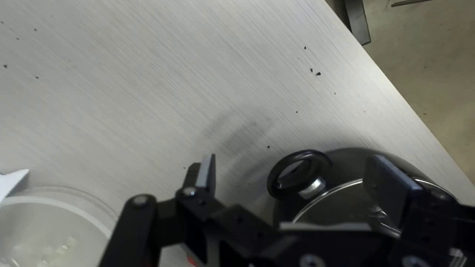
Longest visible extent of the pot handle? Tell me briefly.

Maybe 7.8 centimeters.

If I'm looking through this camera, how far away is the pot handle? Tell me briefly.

Around 32.3 centimeters.

